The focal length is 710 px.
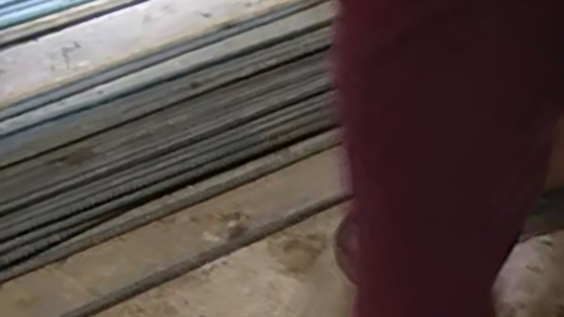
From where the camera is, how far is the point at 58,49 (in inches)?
37.55

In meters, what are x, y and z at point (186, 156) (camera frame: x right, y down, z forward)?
(-0.106, -0.003, 0.776)

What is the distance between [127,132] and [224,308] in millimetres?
252

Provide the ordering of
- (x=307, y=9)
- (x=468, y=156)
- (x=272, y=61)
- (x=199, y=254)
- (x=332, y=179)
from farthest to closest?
1. (x=307, y=9)
2. (x=272, y=61)
3. (x=332, y=179)
4. (x=199, y=254)
5. (x=468, y=156)

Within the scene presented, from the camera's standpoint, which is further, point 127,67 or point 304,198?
point 127,67

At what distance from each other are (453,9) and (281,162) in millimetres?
514

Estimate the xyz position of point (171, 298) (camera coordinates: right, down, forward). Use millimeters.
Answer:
(-104, 131, 664)

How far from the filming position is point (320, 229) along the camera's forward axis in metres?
0.72

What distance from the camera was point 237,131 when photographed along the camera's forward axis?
0.80 metres

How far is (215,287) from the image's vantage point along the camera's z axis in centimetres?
67.6

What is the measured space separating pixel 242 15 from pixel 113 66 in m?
0.21

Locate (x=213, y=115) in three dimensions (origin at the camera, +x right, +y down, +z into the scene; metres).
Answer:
(-0.080, -0.051, 0.812)

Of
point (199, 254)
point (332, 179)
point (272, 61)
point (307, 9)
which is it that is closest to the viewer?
point (199, 254)

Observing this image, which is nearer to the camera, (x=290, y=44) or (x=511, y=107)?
(x=511, y=107)

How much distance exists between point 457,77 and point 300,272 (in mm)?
414

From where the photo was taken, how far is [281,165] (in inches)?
31.17

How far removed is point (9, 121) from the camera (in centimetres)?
84.8

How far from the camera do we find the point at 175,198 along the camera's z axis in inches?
29.72

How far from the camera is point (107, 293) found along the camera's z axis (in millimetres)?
668

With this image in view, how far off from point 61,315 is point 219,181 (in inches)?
8.56

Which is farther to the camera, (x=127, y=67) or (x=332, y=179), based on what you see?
(x=127, y=67)

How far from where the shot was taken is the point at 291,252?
706mm

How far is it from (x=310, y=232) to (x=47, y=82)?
43.2cm
